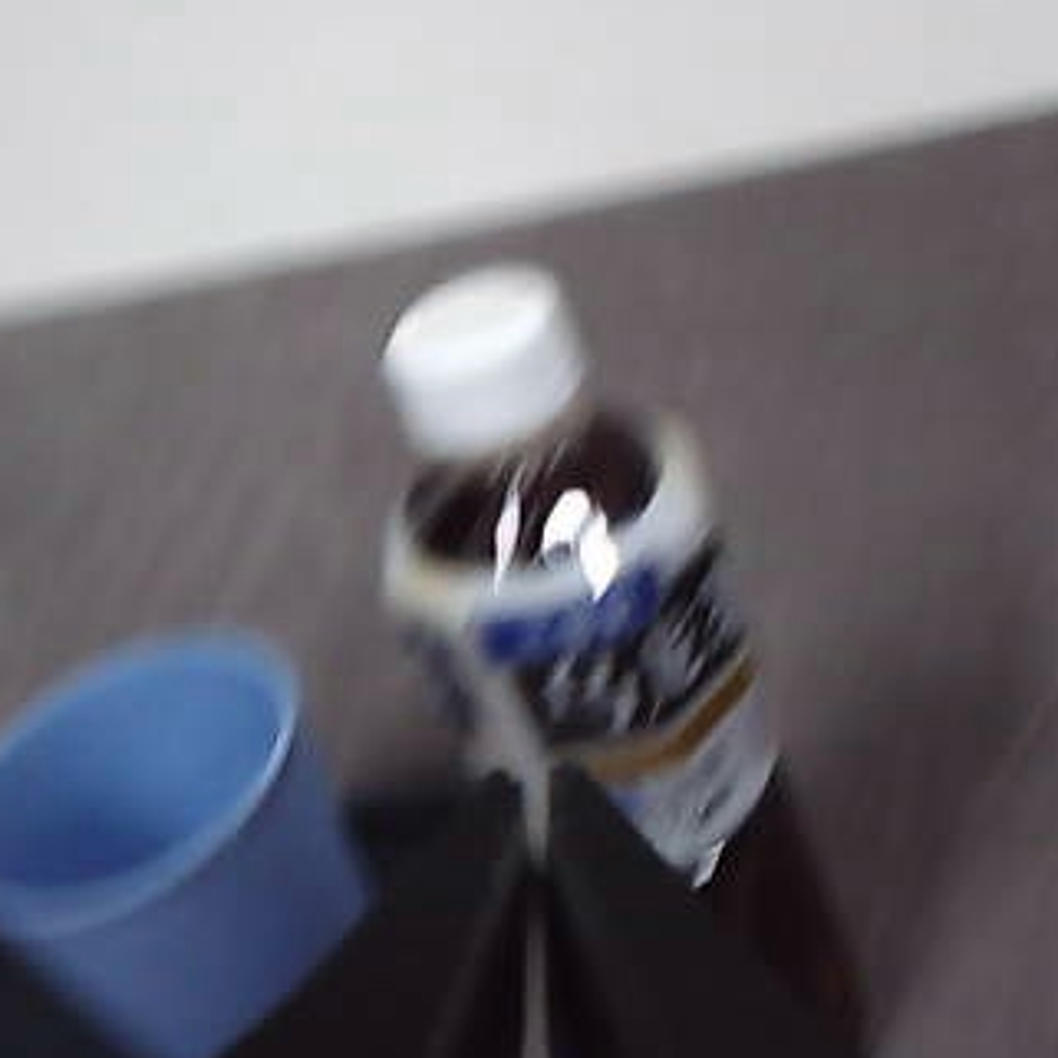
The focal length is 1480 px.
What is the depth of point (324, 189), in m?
0.808
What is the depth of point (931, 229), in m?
0.647
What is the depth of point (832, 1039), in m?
0.081
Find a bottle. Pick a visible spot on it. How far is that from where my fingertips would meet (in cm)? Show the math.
Where the fingertips would meet: pixel (539, 817), depth ≈ 12.3 cm
Bottle: pixel (555, 588), depth ≈ 24.5 cm
Forward = object depth - fingertip depth = 24.5 - 12.3 = 12.2 cm
Right of the fingertips ≈ 0.4 cm
Down from the fingertips ≈ -0.8 cm
Distance = sqrt(forward^2 + right^2 + down^2) = sqrt(12.2^2 + 0.4^2 + (-0.8)^2) = 12.2 cm
